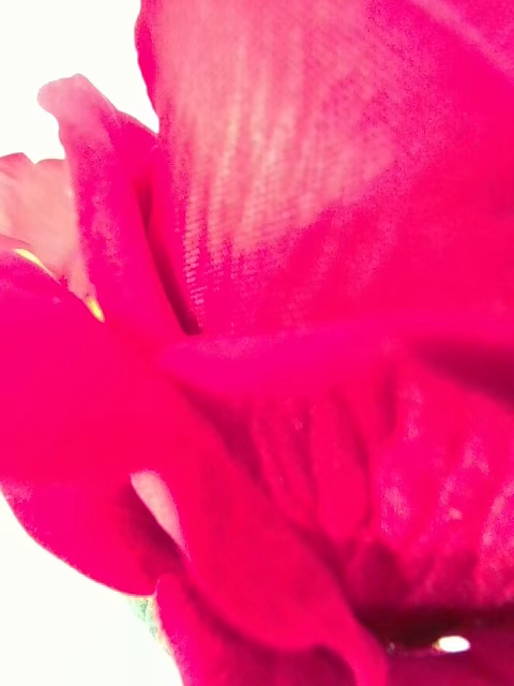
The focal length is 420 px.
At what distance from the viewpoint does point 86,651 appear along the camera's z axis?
26.3cm

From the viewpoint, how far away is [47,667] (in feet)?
0.872
